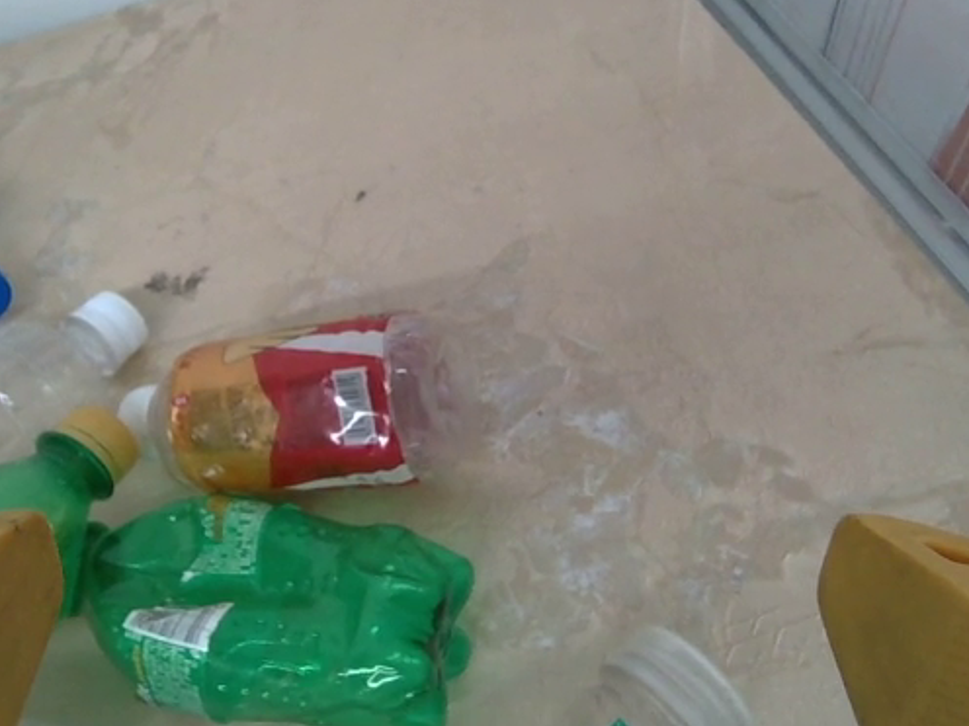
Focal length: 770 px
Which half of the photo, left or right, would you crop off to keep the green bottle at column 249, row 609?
Right.
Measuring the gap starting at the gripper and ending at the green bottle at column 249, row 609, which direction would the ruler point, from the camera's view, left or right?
Left.
